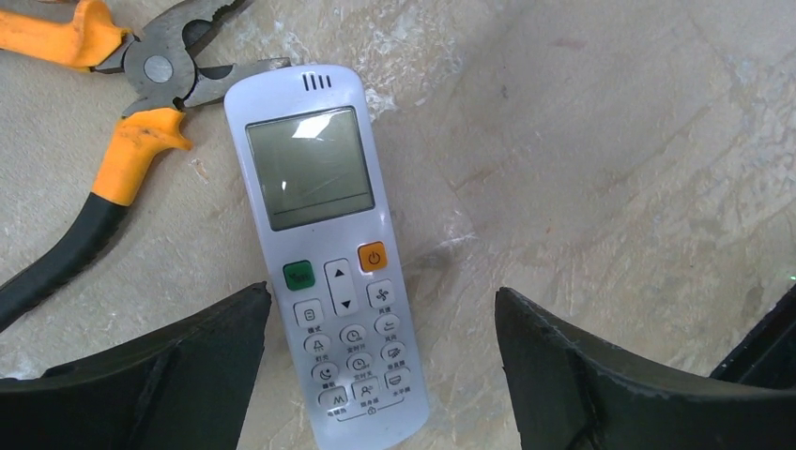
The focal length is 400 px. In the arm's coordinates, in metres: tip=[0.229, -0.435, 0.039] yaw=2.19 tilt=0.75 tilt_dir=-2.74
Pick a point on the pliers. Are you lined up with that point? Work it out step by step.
Pliers: at (89, 46)
Spot straight below the gripper: (382, 294)
Gap right in the picture ≈ -0.090 m
Gap up in the picture ≈ 0.082 m
Picture right, in the arm's axes = (cos(yaw), sin(yaw)) = (cos(2.19), sin(2.19)) = (-0.580, 0.814)
Picture up, in the arm's axes = (-sin(yaw), cos(yaw)) = (-0.814, -0.580)
Move = gap right × picture right + gap up × picture up = -0.090 × (-0.580, 0.814) + 0.082 × (-0.814, -0.580) = (-0.015, -0.121) m
New position = tip + move = (0.229, -0.435) + (-0.015, -0.121) = (0.214, -0.556) m
Distance to move = √((-0.015)² + (-0.121)²) = 0.122 m
Lined up (within 0.02 m)? 0.122 ≥ 0.02, so no
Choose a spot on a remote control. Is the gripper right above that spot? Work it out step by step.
Remote control: at (297, 107)
Spot straight below the gripper: (382, 294)
Gap right in the picture ≈ -0.029 m
Gap up in the picture ≈ 0.065 m
Picture right, in the arm's axes = (cos(yaw), sin(yaw)) = (cos(2.19), sin(2.19)) = (-0.580, 0.814)
Picture up, in the arm's axes = (-sin(yaw), cos(yaw)) = (-0.814, -0.580)
Move = gap right × picture right + gap up × picture up = -0.029 × (-0.580, 0.814) + 0.065 × (-0.814, -0.580) = (-0.036, -0.061) m
New position = tip + move = (0.229, -0.435) + (-0.036, -0.061) = (0.193, -0.496) m
Distance to move = √((-0.036)² + (-0.061)²) = 0.071 m
Lined up (within 0.02 m)? 0.071 ≥ 0.02, so no
